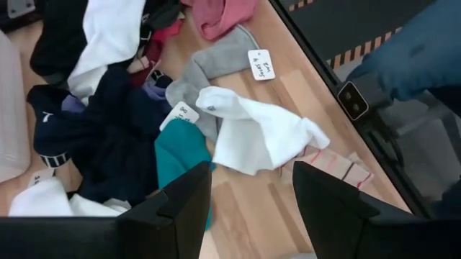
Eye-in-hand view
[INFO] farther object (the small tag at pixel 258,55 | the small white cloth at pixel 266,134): the small tag
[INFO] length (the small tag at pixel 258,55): 5 centimeters
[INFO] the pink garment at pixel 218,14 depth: 39 centimeters
